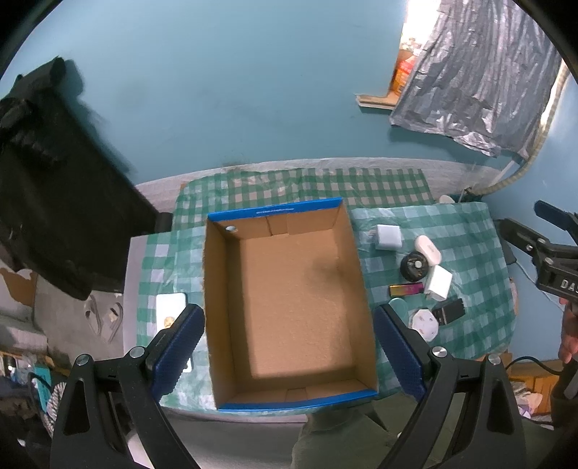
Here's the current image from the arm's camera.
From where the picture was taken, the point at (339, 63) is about 0.471 m away.
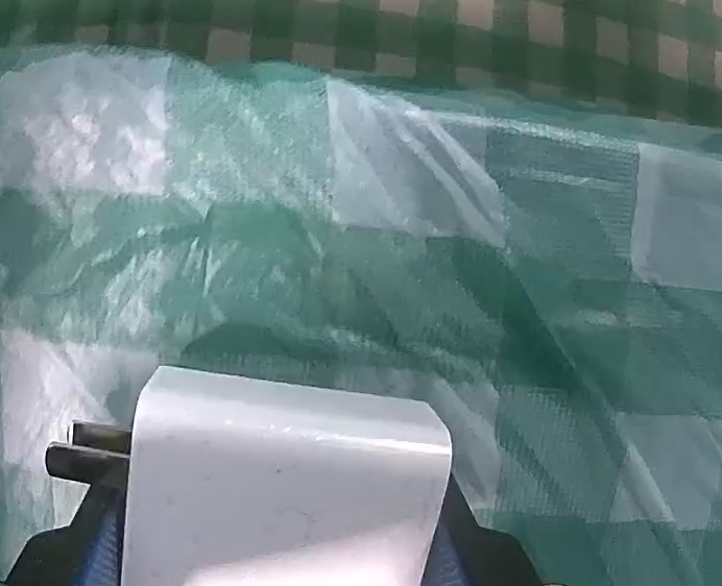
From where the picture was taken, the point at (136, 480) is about 0.089 m away.
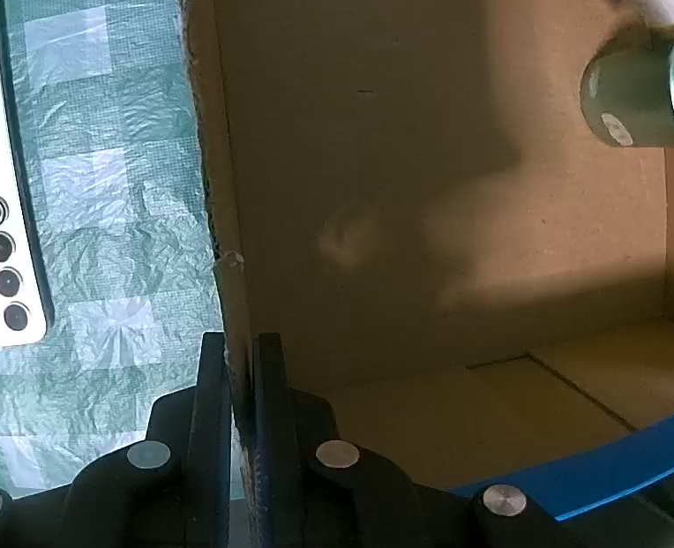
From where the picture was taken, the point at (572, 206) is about 0.232 m away.
